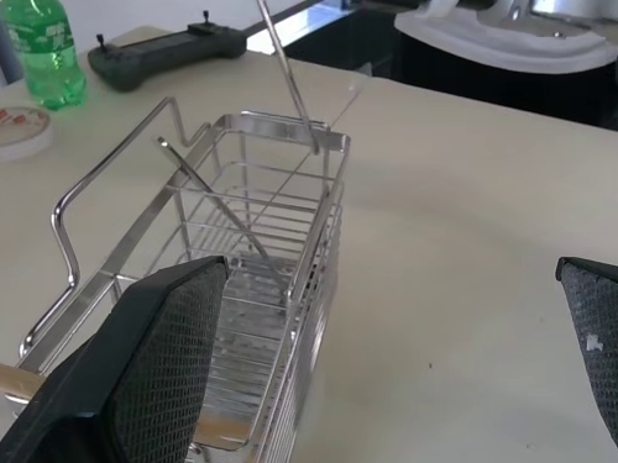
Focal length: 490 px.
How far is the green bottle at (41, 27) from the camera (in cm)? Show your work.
Real size ≈ 6.2 cm
Edges: (11, 38), (67, 18)
Apparent size = √((67 − 11)² + (38 − 18)²) = 59 px
Depth = focal length × real size / apparent size = 490 × 6.2 / 59 = 51.5 cm
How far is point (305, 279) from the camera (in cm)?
20.6
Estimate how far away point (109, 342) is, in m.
0.064
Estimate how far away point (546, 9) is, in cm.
22.6
